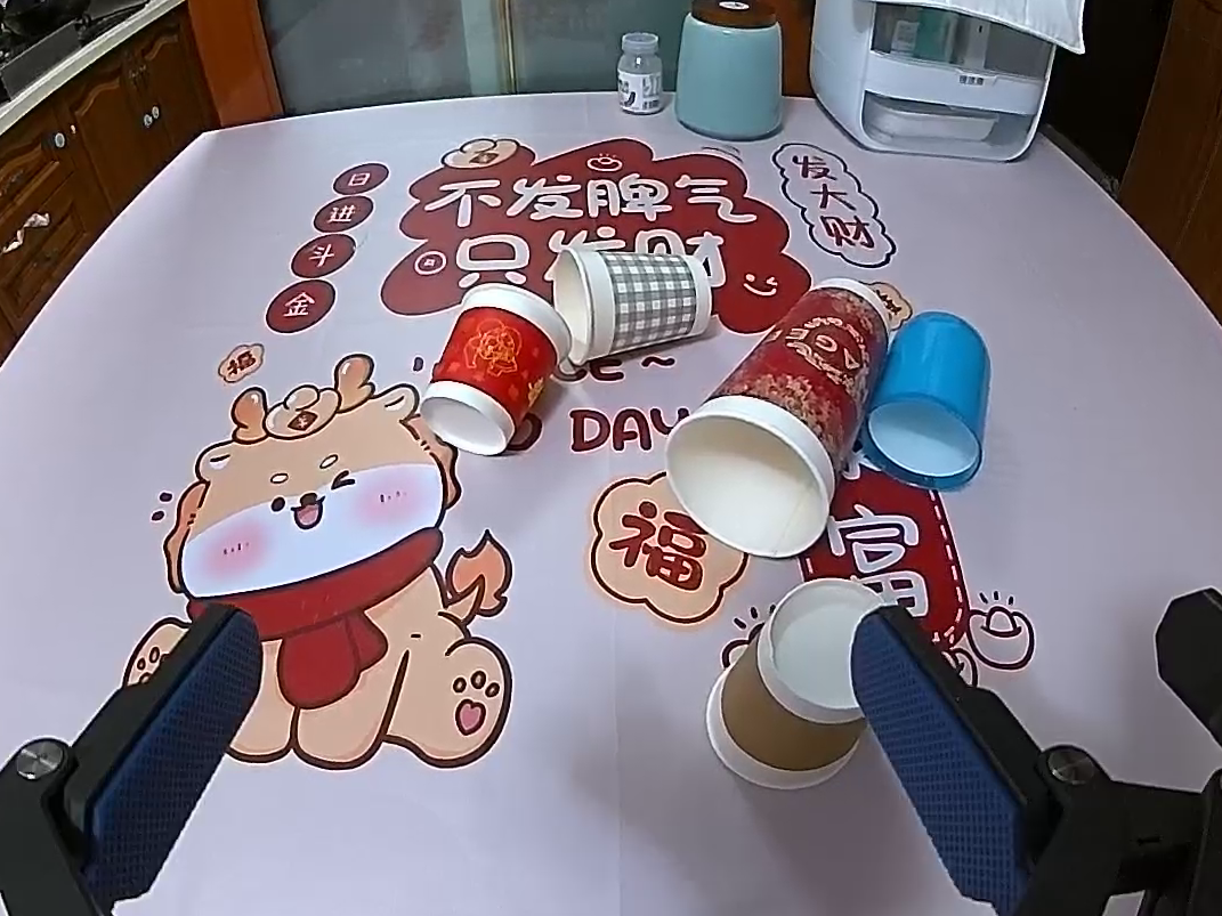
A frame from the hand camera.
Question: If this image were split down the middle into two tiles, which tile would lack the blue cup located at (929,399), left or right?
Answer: Left.

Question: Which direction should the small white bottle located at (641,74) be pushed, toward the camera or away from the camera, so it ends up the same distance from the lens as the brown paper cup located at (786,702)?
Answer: Toward the camera.

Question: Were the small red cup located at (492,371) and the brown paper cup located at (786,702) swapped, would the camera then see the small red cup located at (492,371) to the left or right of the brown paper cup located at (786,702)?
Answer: Right.

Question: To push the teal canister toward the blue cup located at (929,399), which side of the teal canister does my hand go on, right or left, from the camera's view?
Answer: Left.

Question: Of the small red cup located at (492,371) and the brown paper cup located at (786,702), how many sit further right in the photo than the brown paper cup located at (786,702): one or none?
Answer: None.

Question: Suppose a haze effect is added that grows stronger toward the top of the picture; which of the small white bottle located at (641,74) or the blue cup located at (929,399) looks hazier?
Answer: The small white bottle.

